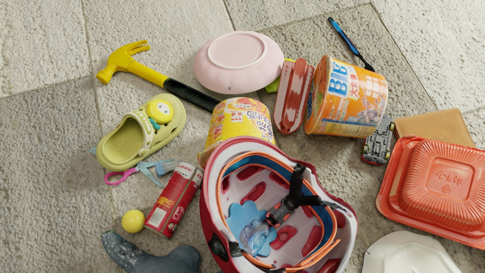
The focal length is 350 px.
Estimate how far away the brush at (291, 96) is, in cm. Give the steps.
Edge pixels: (300, 58), (285, 134)
Actual size across the line of sight ≈ 15.1 cm
Size in the image = √((300 - 285)² + (134 - 58)²) = 77 px
Depth = focal length · actual size / size in the image = 350 · 15.1 / 77 = 68.6 cm
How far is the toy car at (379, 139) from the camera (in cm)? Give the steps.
Edge pixels: (385, 114), (373, 164)
Actual size across the line of sight ≈ 9.9 cm
Size in the image = √((385 - 373)² + (164 - 114)²) = 51 px
Depth = focal length · actual size / size in the image = 350 · 9.9 / 51 = 67.9 cm
